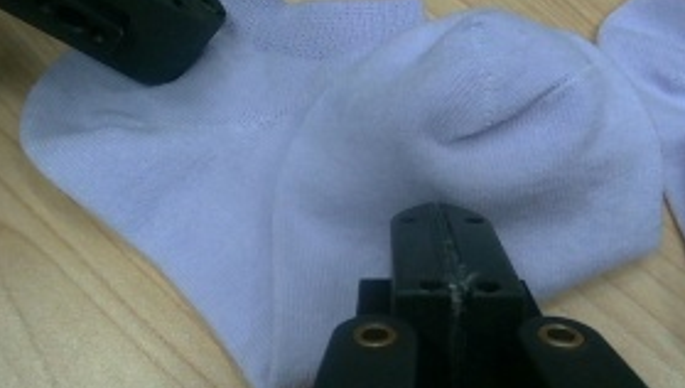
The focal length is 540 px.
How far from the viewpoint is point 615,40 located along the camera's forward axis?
139 mm

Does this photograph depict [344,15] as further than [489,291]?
Yes

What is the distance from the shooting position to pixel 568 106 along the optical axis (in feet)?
0.326

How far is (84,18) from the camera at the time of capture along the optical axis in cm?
11.3

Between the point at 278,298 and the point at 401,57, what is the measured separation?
0.054 metres

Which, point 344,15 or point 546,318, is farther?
point 344,15

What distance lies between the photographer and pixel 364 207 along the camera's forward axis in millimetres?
99

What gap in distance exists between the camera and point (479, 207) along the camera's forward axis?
0.097 m

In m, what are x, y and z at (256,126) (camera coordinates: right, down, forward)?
(-0.019, -0.015, 0.126)

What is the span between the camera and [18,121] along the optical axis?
5.27 inches

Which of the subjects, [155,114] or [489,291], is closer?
[489,291]

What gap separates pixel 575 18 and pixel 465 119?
0.232ft

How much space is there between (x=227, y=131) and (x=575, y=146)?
7.6cm

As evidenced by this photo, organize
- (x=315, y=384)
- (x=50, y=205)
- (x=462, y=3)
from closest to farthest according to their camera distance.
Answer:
(x=315, y=384)
(x=50, y=205)
(x=462, y=3)

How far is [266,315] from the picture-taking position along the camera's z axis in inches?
4.20

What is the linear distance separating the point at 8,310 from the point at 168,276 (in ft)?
0.106

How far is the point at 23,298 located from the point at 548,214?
11.0 centimetres

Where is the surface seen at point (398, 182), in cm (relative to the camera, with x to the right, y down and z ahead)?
(1.0, -0.2, 9.6)

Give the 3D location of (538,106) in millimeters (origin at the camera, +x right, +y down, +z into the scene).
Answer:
(38, -17, 102)

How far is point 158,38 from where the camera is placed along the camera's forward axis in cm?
12.0

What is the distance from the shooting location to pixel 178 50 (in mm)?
124

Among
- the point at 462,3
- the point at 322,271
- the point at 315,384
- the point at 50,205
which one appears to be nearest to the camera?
the point at 315,384
